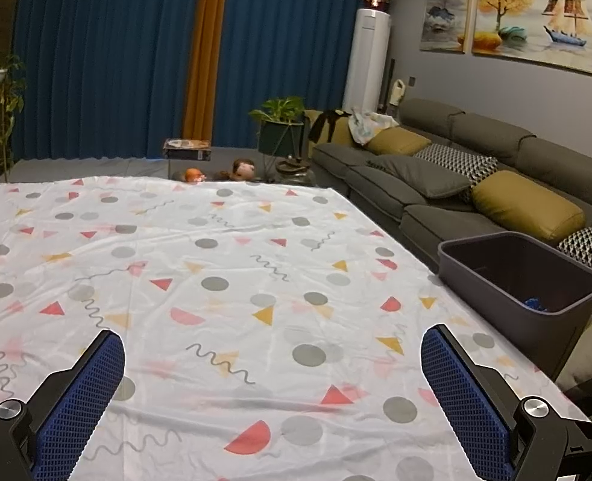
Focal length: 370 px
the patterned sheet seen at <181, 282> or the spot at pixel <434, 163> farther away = the spot at pixel <434, 163>
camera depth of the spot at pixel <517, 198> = 1678 mm
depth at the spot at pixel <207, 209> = 630 mm
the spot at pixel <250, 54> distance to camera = 3095 mm
